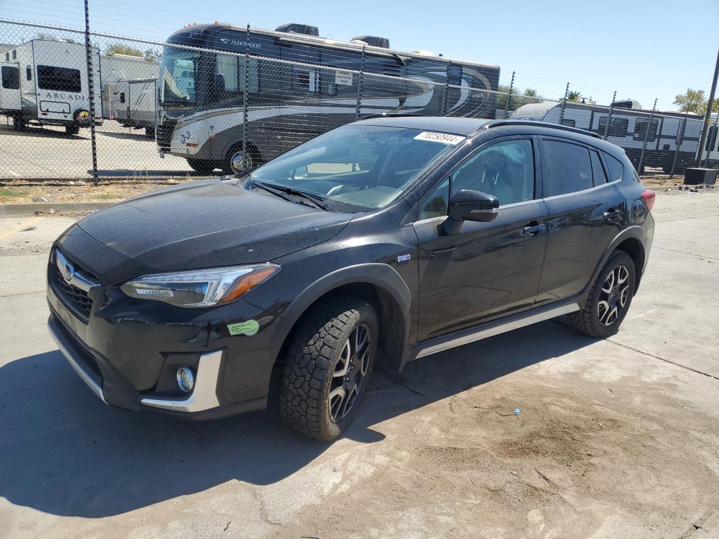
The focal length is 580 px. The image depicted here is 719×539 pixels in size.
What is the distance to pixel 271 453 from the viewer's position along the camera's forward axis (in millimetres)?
2996

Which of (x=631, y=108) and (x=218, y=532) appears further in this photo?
(x=631, y=108)

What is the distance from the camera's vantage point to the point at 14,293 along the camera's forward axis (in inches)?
194

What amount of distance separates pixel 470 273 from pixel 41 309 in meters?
3.36

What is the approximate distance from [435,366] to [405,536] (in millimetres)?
1822

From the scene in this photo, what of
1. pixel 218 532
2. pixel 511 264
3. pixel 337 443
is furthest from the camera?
pixel 511 264

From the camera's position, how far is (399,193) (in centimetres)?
339

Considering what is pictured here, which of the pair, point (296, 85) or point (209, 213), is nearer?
point (209, 213)

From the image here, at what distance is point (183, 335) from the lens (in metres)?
2.54

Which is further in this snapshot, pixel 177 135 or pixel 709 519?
pixel 177 135

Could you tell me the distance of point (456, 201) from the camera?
333 centimetres

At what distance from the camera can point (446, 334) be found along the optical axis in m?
3.64

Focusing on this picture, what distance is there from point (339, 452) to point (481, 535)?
0.85m

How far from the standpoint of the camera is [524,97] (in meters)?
15.1

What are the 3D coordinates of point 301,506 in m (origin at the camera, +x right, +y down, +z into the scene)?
(-0.26, 1.07, 2.63)

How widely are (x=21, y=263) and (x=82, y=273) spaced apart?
11.7 ft

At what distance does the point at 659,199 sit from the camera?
52.0ft

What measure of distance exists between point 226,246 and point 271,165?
1645 mm

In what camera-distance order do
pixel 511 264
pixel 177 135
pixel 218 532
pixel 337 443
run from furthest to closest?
1. pixel 177 135
2. pixel 511 264
3. pixel 337 443
4. pixel 218 532

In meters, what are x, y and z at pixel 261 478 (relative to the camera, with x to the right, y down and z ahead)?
(-0.47, 1.01, 2.80)

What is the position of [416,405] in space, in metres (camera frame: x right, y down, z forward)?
(0.36, 0.85, 3.65)

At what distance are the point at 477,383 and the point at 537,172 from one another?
5.04 feet

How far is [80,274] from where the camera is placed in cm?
285
